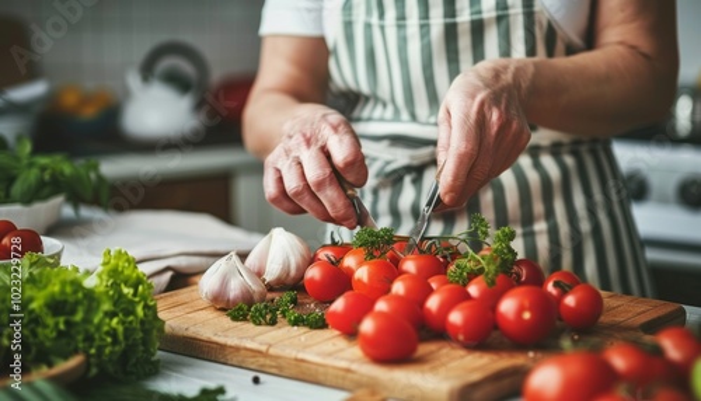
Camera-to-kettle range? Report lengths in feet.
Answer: 10.2 feet.
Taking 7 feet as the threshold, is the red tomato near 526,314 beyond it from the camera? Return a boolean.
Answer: False
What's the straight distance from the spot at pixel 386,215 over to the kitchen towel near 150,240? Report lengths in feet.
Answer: 0.9 feet.
